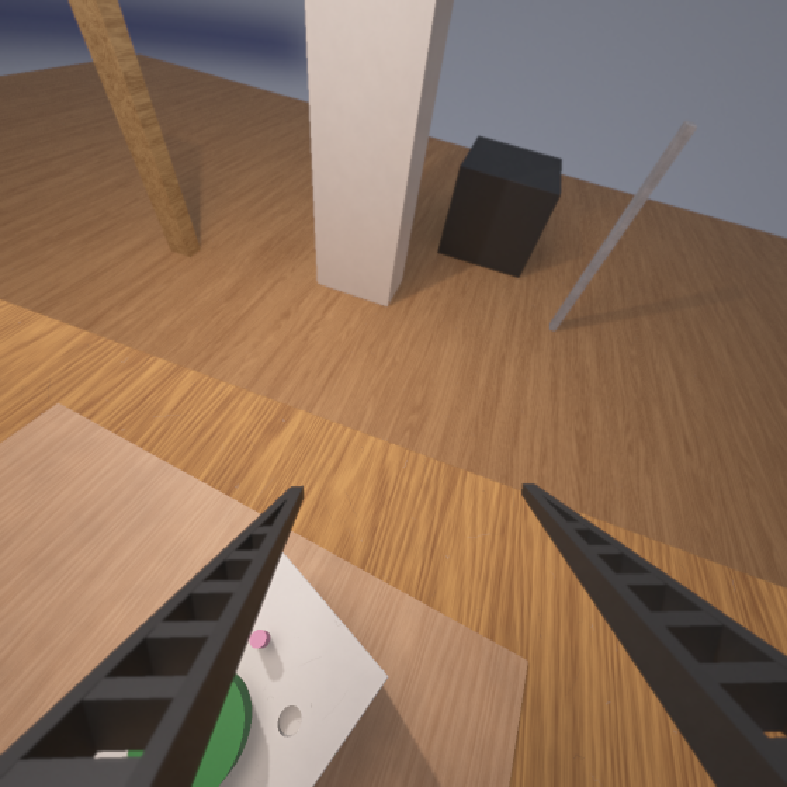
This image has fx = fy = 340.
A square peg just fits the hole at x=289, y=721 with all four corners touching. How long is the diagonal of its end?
About 1.0 centimetres.
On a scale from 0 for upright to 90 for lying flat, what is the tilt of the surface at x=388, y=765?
About 90 deg.
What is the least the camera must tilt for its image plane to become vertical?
About 52 deg.
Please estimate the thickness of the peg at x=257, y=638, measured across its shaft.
About 0.7 centimetres.
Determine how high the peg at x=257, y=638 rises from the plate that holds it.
About 1.3 centimetres.
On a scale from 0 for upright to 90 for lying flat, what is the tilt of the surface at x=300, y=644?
About 90 deg.
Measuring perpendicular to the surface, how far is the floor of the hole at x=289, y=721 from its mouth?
About 0.5 centimetres.
